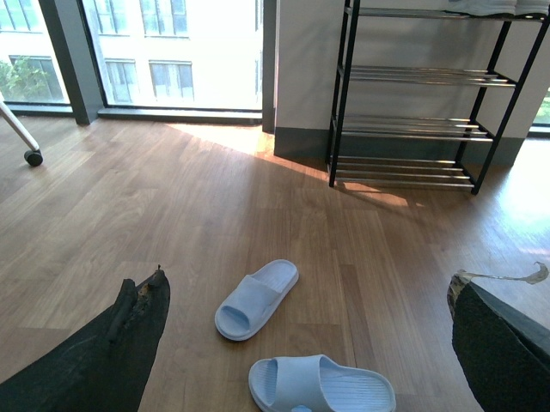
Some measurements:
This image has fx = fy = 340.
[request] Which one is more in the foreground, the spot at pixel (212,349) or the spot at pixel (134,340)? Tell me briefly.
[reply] It's the spot at pixel (134,340).
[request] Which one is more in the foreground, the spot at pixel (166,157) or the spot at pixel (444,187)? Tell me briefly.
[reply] It's the spot at pixel (444,187).
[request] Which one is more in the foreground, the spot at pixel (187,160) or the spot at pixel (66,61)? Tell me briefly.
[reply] It's the spot at pixel (187,160).
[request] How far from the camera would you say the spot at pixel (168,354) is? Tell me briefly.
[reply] Roughly 62.8 cm from the viewpoint.
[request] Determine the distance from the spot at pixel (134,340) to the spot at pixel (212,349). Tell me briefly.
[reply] They're about 61.3 cm apart.
